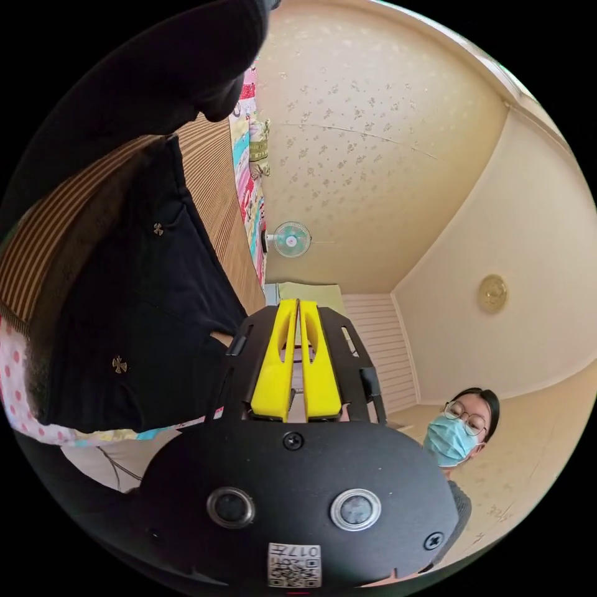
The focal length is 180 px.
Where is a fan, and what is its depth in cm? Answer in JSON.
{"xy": [291, 239], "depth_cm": 196.6}
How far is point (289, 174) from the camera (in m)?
1.582
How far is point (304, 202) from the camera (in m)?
1.908
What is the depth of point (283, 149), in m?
1.325
